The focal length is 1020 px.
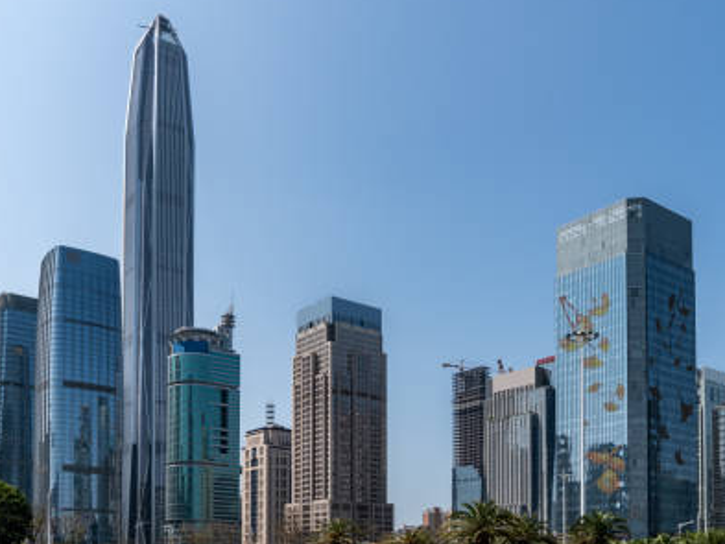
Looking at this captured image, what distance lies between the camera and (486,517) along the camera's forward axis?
78.4 meters

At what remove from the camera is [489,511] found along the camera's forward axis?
78.8m

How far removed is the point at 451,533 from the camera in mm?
79370

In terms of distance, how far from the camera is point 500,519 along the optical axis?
262ft
